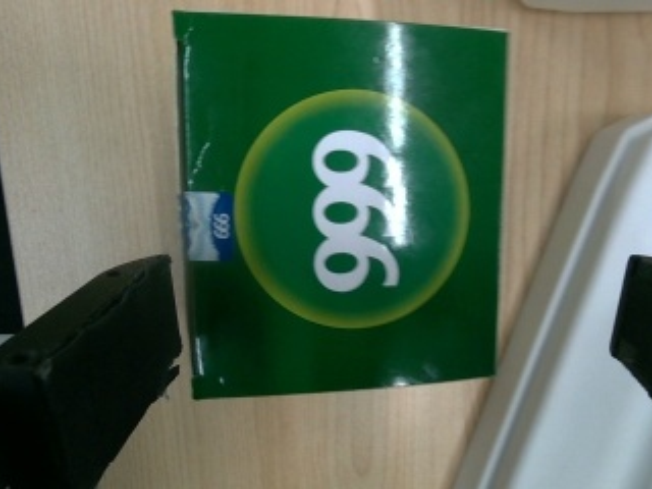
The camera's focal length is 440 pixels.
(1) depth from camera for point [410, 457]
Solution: 7.6 inches
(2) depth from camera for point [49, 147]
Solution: 6.5 inches
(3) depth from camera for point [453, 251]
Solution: 4.1 inches
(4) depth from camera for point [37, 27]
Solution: 6.3 inches
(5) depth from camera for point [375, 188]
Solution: 4.0 inches
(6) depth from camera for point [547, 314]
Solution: 6.9 inches
